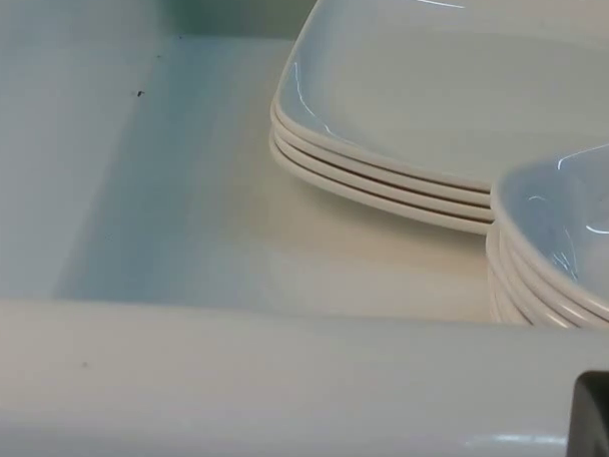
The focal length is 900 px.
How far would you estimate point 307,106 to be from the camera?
1.457 feet

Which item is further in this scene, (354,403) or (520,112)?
(520,112)

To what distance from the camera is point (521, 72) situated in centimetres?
50.4

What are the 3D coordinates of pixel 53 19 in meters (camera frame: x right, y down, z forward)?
(-0.107, -0.089, 0.382)

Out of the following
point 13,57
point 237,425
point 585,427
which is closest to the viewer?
point 585,427

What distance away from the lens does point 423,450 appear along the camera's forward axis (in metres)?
0.137

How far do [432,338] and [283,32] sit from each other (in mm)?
480

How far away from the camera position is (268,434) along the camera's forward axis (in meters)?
0.140

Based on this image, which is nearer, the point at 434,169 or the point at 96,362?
the point at 96,362

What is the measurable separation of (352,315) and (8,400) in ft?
0.784

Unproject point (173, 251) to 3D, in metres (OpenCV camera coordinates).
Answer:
(-0.058, 0.010, 0.402)

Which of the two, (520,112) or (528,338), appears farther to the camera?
(520,112)

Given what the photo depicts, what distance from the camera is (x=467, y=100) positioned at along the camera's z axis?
47.6cm

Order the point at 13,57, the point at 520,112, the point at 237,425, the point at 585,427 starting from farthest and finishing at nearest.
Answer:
1. the point at 520,112
2. the point at 13,57
3. the point at 237,425
4. the point at 585,427

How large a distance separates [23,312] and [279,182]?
30.0cm

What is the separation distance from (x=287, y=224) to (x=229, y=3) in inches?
9.17

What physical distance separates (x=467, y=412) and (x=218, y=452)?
3.9 centimetres

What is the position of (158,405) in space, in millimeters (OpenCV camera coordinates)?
(-23, 27, 142)

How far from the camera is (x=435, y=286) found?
0.388 m

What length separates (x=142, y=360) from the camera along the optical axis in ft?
0.484

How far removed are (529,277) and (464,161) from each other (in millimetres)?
157

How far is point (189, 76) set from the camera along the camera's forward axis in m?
0.550

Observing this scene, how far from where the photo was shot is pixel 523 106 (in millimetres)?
476
